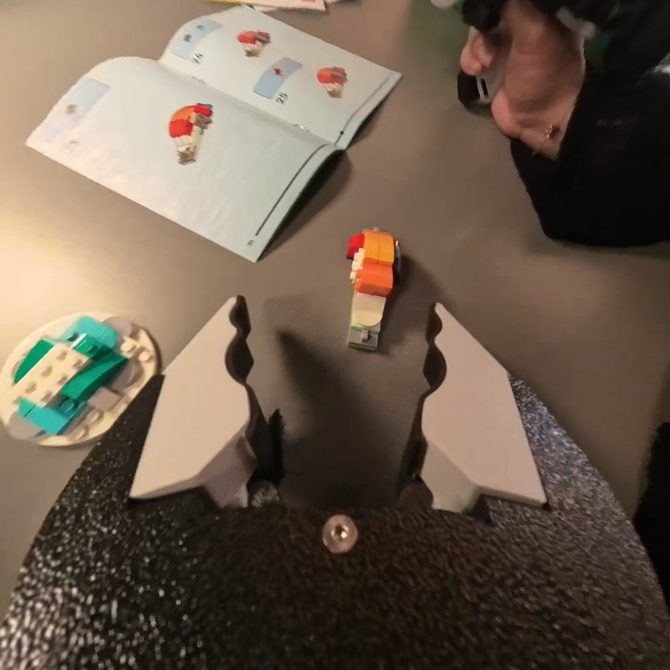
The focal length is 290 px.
1. What distance separates the spot at x=4, y=6 from the camera?
240 mm
2. depth from camera for the spot at x=482, y=474
63 mm
3. What distance separates the spot at x=4, y=6 from the spot at x=117, y=466?
417 mm
4. Report the depth value at the spot at x=26, y=412.
124 mm
5. Give me the range from the camera to the spot at x=117, y=466.
64 mm
6. Compute the depth of the spot at x=102, y=450 in camera coordinates.
67 mm
7. From where this photo was taken, how far away is the spot at x=579, y=339?
185 mm
8. how far away is the spot at x=476, y=458 from the camera in this shot
66 mm
